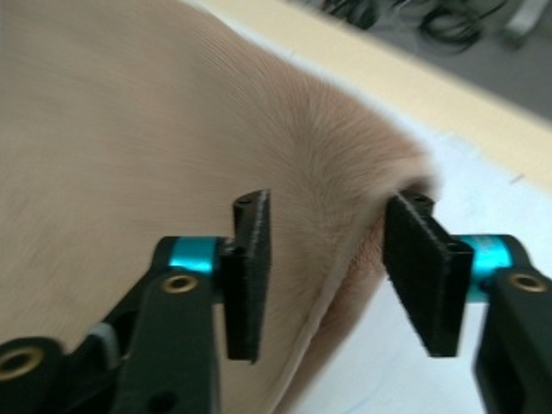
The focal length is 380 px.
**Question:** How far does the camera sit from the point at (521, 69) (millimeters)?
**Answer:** 1179 mm

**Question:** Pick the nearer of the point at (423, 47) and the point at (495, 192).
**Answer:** the point at (495, 192)

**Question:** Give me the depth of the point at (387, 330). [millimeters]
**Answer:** 200 mm

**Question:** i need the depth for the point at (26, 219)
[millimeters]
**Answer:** 240 mm

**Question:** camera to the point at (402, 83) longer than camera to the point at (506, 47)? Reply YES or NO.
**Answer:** NO

